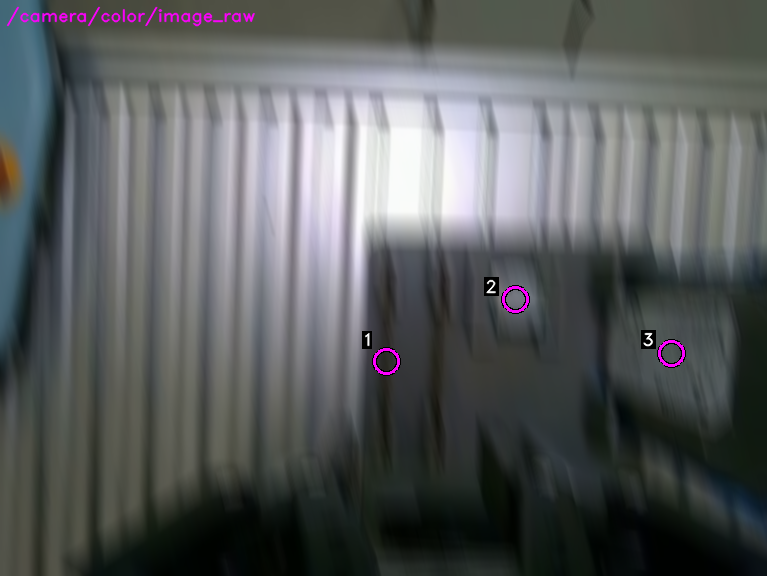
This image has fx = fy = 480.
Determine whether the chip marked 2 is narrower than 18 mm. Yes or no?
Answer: No
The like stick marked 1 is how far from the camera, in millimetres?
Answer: 334 mm
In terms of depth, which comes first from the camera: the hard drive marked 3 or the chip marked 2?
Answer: The hard drive
